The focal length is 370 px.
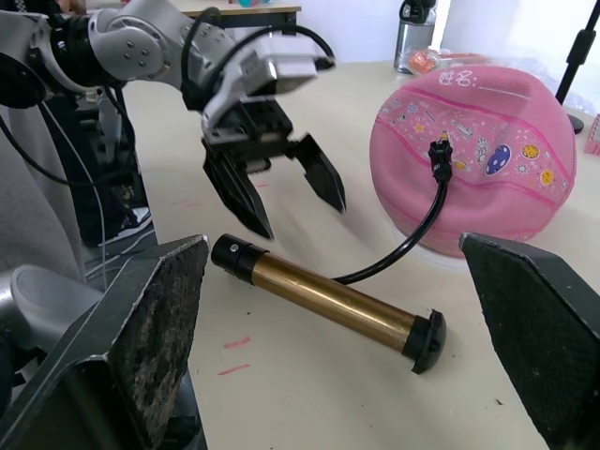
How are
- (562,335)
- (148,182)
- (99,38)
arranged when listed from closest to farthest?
(562,335)
(99,38)
(148,182)

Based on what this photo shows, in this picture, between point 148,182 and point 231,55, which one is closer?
point 231,55

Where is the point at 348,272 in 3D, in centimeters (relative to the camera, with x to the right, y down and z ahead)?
(4.3, 4.5, 33.2)

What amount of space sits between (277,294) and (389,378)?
0.106m

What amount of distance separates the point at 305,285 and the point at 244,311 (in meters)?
0.054

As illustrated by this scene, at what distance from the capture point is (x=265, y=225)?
0.904 feet

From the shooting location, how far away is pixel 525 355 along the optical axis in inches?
2.92

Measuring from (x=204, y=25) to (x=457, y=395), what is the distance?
335 millimetres

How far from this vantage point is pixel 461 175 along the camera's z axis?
29.9cm

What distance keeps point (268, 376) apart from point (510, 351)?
199 millimetres

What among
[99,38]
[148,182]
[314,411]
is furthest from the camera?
[148,182]

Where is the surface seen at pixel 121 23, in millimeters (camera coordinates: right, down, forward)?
(-142, -157, 288)

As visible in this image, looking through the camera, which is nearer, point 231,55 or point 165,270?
point 165,270

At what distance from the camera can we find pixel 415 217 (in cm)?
30.6

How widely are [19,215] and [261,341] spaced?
0.564m

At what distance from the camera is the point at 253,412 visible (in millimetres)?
230

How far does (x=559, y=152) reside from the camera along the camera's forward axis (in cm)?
26.9

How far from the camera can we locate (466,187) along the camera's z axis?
0.286 m

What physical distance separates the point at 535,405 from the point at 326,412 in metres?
0.182

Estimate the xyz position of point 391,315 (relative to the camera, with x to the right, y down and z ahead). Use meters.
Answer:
(0.064, 0.066, 0.259)

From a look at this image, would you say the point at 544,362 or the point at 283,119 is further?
the point at 283,119

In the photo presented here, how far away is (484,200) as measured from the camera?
0.273m

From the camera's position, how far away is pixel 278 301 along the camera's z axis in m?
0.304
